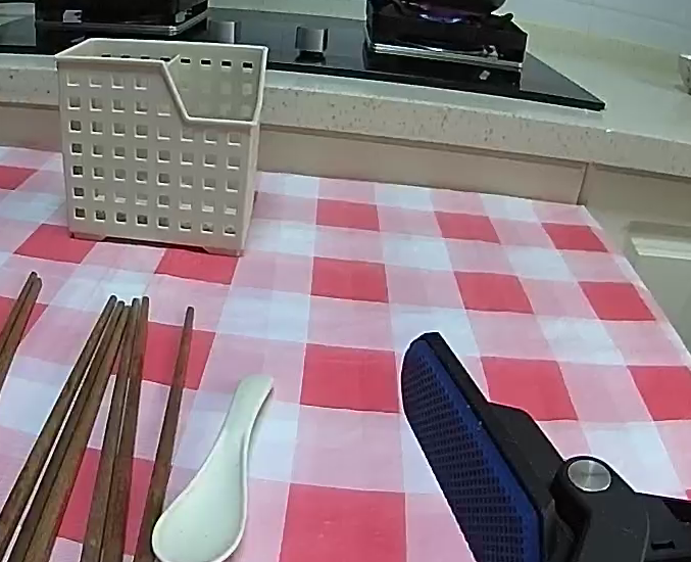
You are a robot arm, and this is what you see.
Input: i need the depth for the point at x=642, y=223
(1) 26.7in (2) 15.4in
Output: (1) 26.7in
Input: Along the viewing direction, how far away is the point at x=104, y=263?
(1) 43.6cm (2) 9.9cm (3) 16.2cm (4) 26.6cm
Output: (1) 43.6cm
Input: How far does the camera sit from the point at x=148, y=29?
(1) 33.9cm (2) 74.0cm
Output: (2) 74.0cm
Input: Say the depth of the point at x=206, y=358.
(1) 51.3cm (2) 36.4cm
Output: (2) 36.4cm
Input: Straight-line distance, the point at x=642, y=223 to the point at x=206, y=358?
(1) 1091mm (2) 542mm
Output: (2) 542mm
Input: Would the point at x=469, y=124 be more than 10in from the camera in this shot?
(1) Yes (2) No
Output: (1) Yes
